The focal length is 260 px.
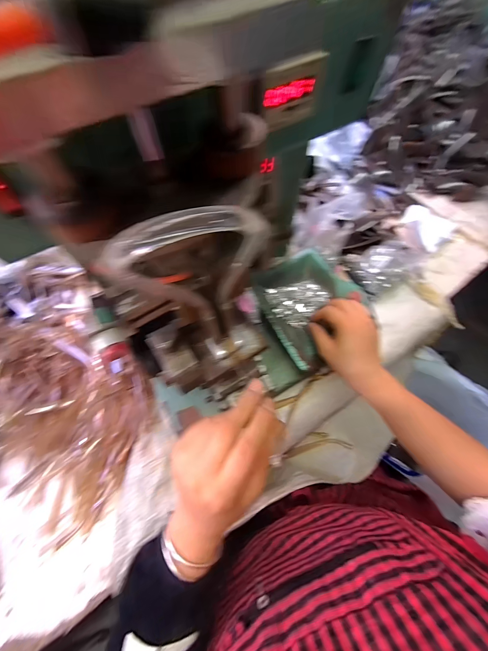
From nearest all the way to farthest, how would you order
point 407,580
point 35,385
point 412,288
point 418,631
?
point 418,631
point 407,580
point 35,385
point 412,288

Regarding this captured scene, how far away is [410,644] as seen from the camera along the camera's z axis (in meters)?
0.17

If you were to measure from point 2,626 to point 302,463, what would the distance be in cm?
47.7

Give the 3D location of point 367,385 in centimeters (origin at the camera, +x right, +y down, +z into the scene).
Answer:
(16.7, 8.1, 34.9)

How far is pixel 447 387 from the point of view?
68.4 centimetres

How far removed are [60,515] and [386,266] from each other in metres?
0.73

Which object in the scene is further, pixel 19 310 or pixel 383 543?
pixel 19 310

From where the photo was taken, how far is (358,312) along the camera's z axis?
1.230 ft

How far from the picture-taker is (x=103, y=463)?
395 mm

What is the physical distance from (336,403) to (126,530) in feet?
1.38

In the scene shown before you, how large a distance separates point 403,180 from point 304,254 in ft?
1.77

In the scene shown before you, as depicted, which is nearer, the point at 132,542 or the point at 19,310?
the point at 132,542

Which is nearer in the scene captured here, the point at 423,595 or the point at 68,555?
the point at 423,595

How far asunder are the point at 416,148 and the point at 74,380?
106.3cm

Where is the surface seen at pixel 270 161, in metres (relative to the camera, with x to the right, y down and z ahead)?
(0.028, -0.178, 0.279)

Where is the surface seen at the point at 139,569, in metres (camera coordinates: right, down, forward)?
(-0.101, 0.237, 0.251)

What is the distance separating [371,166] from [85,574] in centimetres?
110.6

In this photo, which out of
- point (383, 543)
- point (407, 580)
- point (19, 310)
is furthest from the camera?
point (19, 310)

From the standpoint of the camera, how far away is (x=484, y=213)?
107.6 centimetres

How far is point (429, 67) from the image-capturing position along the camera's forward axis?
2.438 ft

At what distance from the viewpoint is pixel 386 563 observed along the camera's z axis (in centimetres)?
21.8

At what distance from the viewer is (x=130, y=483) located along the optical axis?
0.38 m

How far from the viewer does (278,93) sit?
17.3cm
